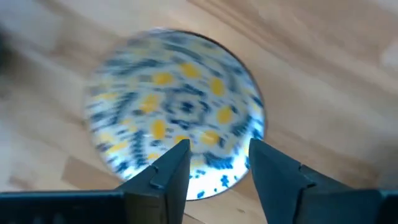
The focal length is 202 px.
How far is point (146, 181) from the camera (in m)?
0.06
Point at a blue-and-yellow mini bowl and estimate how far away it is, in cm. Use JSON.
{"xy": [177, 108], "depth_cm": 18.9}
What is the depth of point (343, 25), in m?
0.15
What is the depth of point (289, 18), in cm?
15.7
